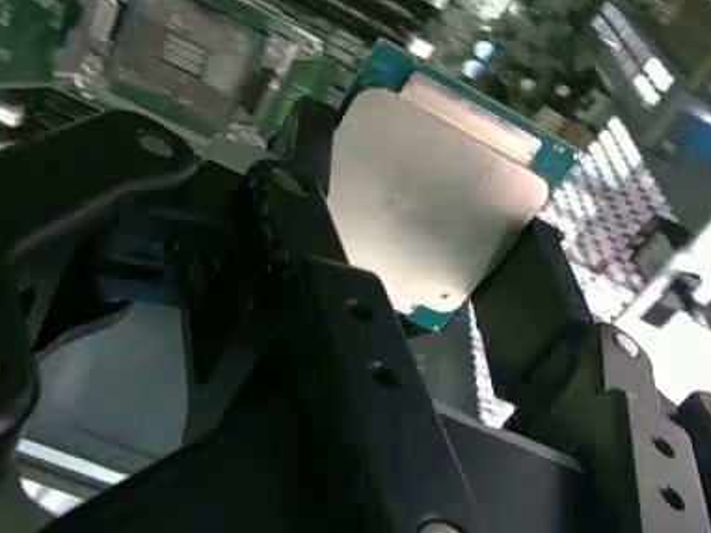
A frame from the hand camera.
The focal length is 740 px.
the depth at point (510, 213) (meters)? 0.143
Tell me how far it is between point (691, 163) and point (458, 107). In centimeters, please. 11.8
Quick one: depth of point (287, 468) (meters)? 0.073
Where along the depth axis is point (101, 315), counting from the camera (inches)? 4.0
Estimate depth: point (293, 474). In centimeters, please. 7.3
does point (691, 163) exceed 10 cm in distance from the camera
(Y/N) Y.
